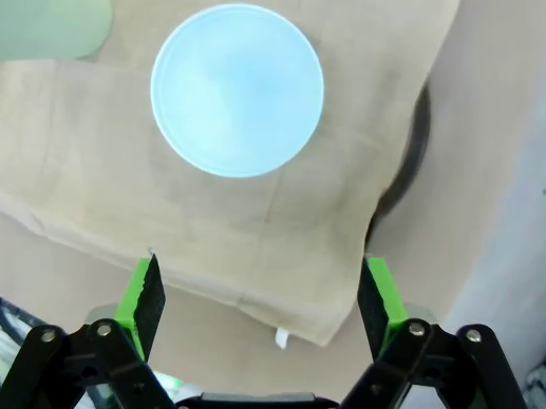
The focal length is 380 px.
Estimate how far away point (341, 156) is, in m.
0.290
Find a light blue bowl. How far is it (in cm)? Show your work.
Location: (238, 82)
Endpoints: (237, 4), (237, 176)
Size in the image = 176 - 4 = 172 px
Actual size: about 11.3 cm
Depth = focal length * actual size / size in the image = 380 * 11.3 / 172 = 25.0 cm
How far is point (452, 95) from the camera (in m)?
0.280
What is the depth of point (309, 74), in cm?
23.5
